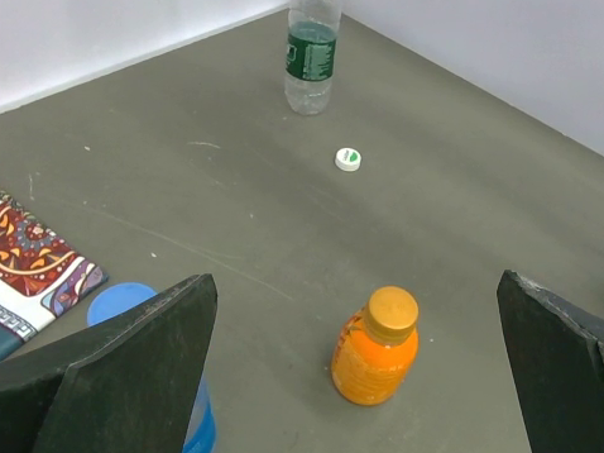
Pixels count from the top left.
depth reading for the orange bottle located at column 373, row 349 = 14.8 inches
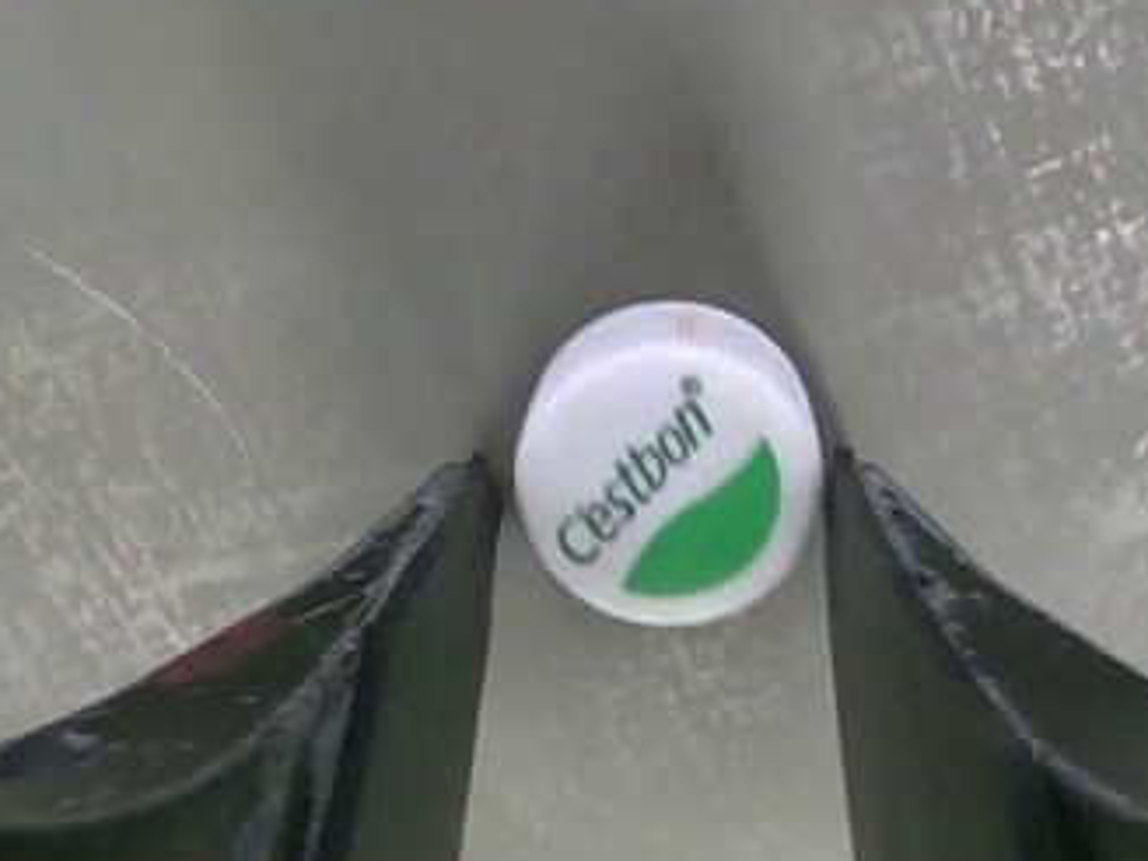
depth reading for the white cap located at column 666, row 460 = 5.5 inches
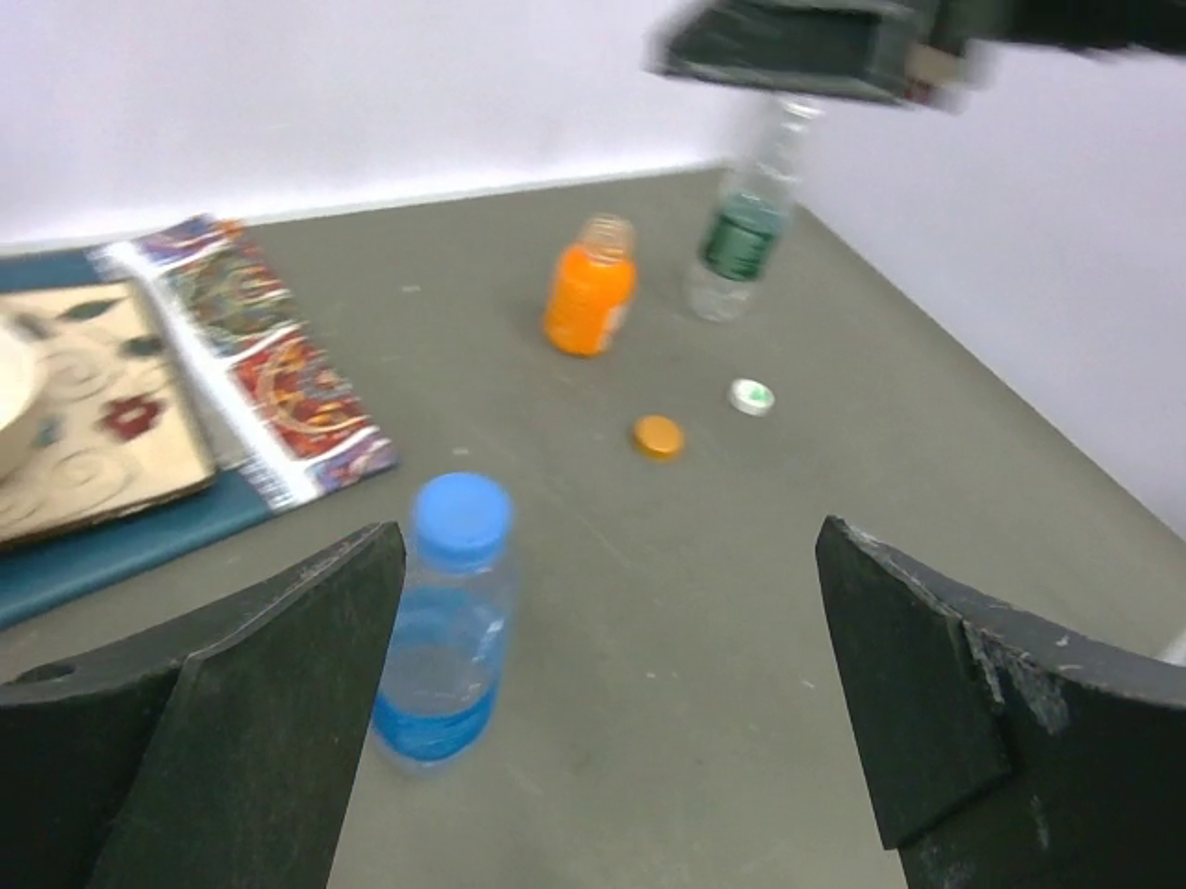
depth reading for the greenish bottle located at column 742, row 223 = 24.8 inches
